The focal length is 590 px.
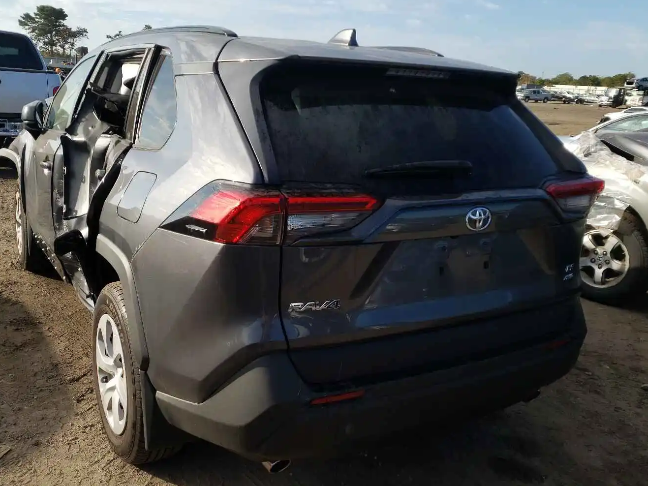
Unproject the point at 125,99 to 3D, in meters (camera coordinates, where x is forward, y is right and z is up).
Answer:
(3.18, -1.07, 0.78)

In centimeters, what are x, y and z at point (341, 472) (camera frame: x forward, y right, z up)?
(271, 8, -106)

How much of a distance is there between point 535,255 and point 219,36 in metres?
1.59

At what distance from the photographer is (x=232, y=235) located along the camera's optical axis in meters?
1.88

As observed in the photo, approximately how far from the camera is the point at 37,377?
3.37m

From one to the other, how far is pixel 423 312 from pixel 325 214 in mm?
535

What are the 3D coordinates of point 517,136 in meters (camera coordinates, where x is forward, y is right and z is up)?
(2.54, 0.83, 0.46)

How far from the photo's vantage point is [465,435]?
3047 mm

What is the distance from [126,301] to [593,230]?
4.14 m

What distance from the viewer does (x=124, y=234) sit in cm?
245

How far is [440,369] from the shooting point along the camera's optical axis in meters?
2.16

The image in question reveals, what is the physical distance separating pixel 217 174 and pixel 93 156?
154 cm

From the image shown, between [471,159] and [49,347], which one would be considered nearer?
[471,159]

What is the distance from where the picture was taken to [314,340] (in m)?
1.93

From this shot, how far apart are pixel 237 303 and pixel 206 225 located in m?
0.28

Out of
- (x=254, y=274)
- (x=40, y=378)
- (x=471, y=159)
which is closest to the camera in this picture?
(x=254, y=274)

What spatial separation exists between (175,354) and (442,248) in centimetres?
103

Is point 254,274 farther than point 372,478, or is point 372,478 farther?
point 372,478

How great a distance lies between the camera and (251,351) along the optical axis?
6.22 feet

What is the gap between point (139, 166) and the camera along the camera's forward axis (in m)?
2.54

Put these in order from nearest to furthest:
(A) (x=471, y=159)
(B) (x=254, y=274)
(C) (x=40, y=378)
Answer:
(B) (x=254, y=274) < (A) (x=471, y=159) < (C) (x=40, y=378)

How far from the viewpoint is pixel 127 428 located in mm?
2472

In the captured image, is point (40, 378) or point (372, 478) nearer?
point (372, 478)
